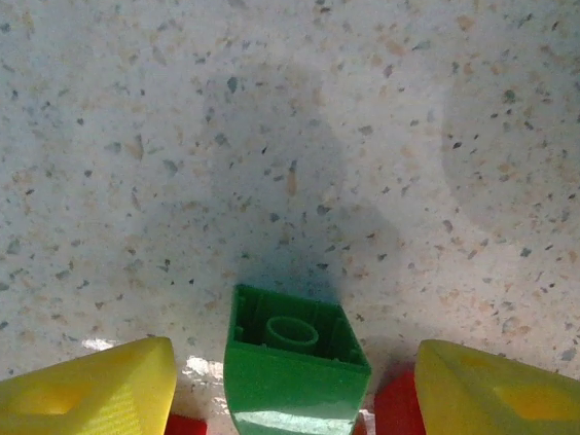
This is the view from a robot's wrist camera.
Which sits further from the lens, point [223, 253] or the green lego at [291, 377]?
Point [223, 253].
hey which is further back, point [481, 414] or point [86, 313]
Point [86, 313].
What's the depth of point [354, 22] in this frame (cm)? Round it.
About 10cm.
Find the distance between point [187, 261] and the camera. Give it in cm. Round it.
About 11cm.
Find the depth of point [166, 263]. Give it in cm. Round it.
About 11cm.
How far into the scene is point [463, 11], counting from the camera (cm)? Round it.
About 10cm.
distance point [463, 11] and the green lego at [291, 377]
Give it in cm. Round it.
About 10cm.
